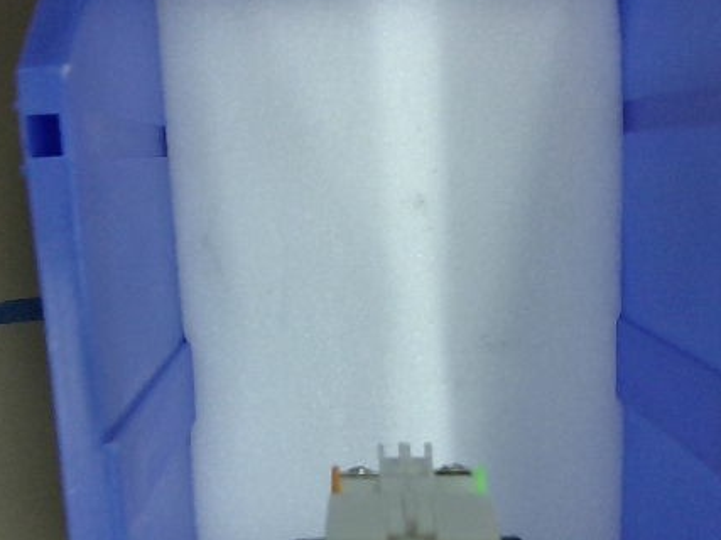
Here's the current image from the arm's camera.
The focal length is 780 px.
Is the camera more than 60 centimeters away from the spot at pixel <708, 220>? Yes or no?
no
Compute the depth of the spot at pixel <272, 275> in camera coordinates. No need to be exact. Tell me briefly.
Somewhere near 33 centimeters.
What depth would a depth sensor at the camera report for the blue bin located at <428, 316>? No need to be exact. Tell me briefly. Answer 'N/A' if you can't see it.
Estimated at 33 centimeters.
